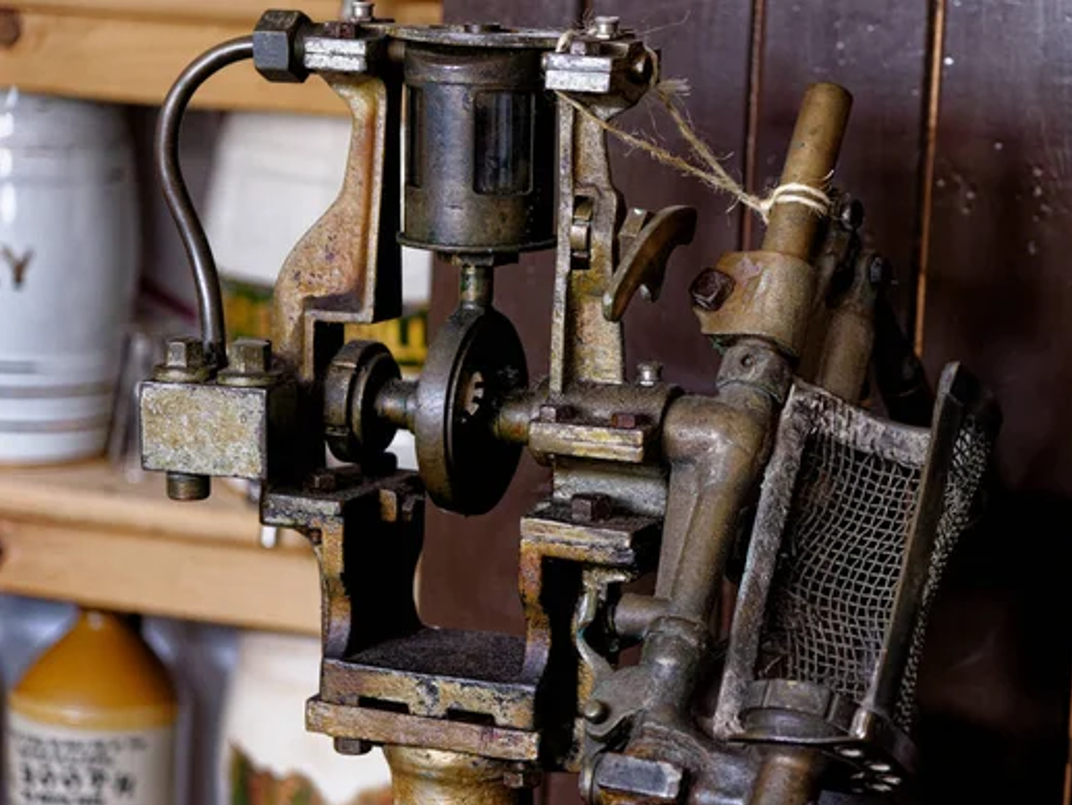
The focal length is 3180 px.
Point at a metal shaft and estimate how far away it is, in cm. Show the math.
Pixel: (809, 169)
Edges: (786, 252), (832, 84)
Size in pixels = sqrt((832 - 786)^2 + (252 - 84)^2) = 174 px
Real size: about 10.6 cm
Depth = focal length * real size / size in pixels = 3180 * 10.6 / 174 = 193.7 cm
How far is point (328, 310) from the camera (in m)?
1.929
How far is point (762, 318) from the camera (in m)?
1.891
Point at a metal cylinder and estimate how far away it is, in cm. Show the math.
Pixel: (477, 148)
Edges: (471, 38), (486, 254)
Size in pixels = sqrt((486 - 471)^2 + (254 - 38)^2) = 217 px
Real size: about 12.8 cm
Depth = focal length * real size / size in pixels = 3180 * 12.8 / 217 = 187.6 cm
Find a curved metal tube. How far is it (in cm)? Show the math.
Pixel: (181, 196)
Edges: (193, 63), (210, 362)
Size in pixels = sqrt((210 - 193)^2 + (362 - 63)^2) = 299 px
Real size: about 18.3 cm
Depth = focal length * real size / size in pixels = 3180 * 18.3 / 299 = 194.6 cm
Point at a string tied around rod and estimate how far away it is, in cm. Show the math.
Pixel: (699, 148)
Edges: (558, 50), (824, 214)
Size in pixels = sqrt((824 - 558)^2 + (214 - 50)^2) = 312 px
Real size: about 19.0 cm
Depth = focal length * real size / size in pixels = 3180 * 19.0 / 312 = 193.7 cm
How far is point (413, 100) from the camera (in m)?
1.898
